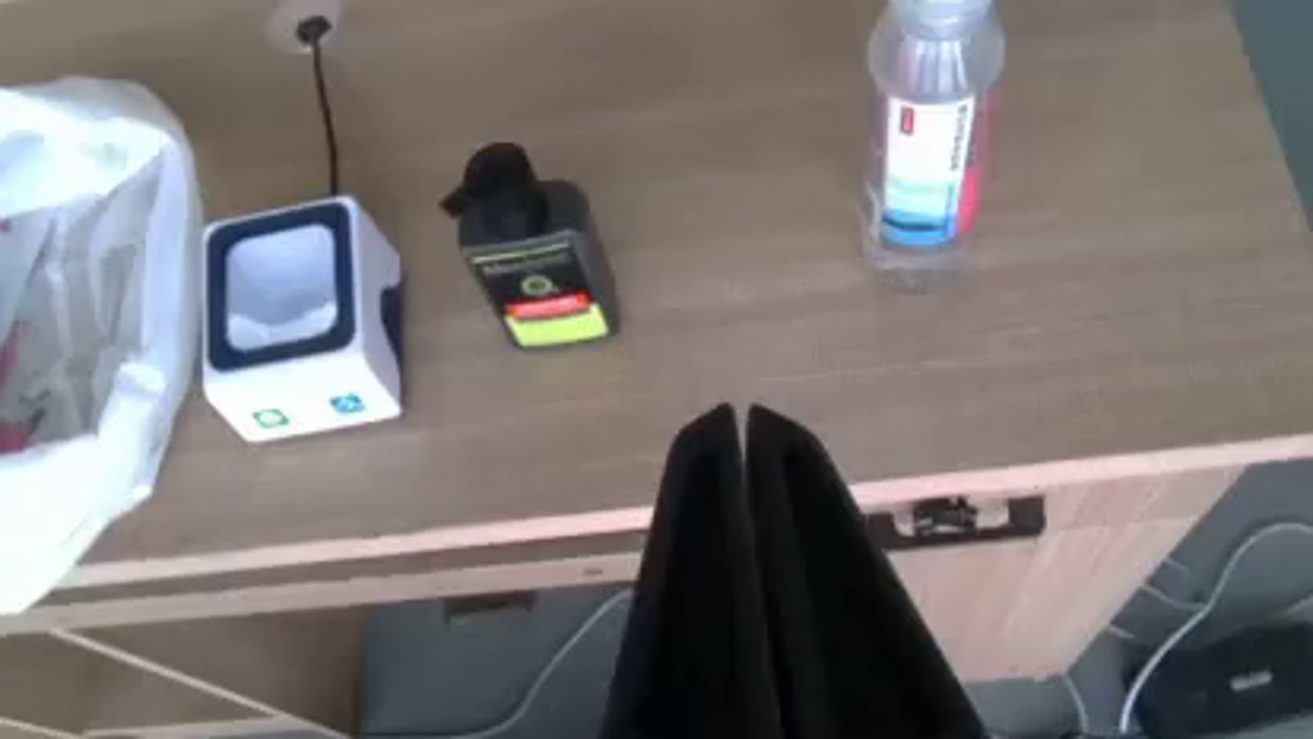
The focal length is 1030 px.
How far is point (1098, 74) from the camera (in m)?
0.60
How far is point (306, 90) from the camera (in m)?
0.69
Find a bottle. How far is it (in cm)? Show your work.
Location: (940, 39)
Edge pixels: (875, 106), (989, 109)
Apparent size = sqrt((989 - 875)^2 + (109 - 106)^2) = 114 px
Physical size: about 4.7 cm
Distance = focal length * physical size / apparent size = 1030 * 4.7 / 114 = 42.5 cm
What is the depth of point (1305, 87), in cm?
151.1
